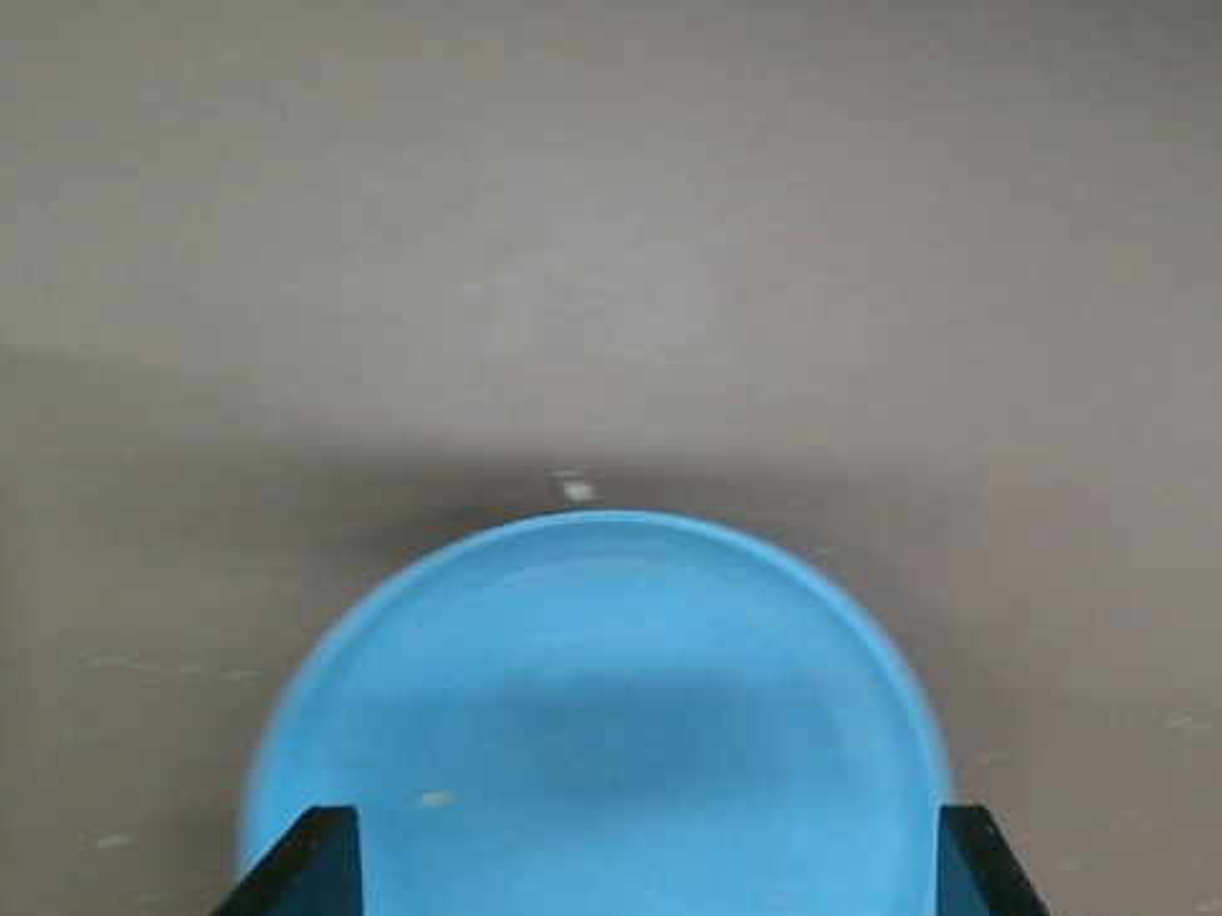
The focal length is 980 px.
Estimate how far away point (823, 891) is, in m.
0.305
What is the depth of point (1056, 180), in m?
0.310
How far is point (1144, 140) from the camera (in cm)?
31.3
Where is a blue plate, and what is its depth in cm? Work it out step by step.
Position in the image: (636, 760)
Endpoints: (251, 781), (944, 781)
Size in the image = 944 - 251 = 693 px
True size ≈ 19.7 cm
Depth = focal length * true size / size in the image = 980 * 19.7 / 693 = 27.9 cm
